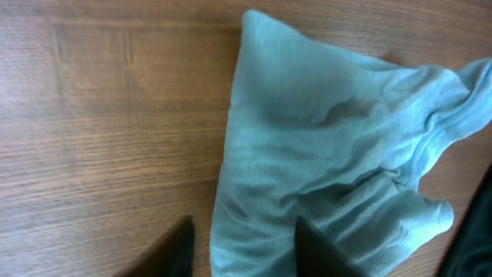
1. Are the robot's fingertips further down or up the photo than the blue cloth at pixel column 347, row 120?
Down.
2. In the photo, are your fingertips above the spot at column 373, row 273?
Yes.
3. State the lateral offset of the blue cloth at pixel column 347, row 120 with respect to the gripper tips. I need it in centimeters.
6.8 cm right.
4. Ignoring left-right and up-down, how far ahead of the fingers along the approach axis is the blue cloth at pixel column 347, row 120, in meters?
Around 0.083 m.
